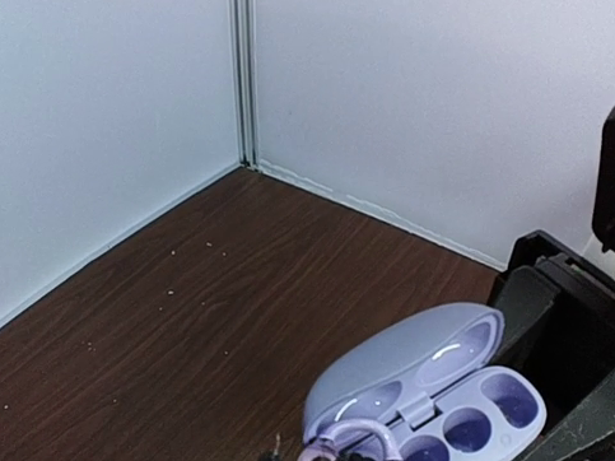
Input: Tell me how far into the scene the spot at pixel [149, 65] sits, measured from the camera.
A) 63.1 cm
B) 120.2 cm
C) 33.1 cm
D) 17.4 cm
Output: A) 63.1 cm
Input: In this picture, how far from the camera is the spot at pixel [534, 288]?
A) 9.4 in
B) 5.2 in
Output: B) 5.2 in
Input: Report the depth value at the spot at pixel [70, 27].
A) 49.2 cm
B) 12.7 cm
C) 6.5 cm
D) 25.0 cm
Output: A) 49.2 cm
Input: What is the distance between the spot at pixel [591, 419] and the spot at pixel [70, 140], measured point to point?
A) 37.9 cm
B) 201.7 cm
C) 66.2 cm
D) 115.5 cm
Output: C) 66.2 cm
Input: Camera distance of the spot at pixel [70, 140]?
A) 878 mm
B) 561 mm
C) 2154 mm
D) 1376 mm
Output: B) 561 mm
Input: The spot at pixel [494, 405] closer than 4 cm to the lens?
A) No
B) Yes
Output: A) No
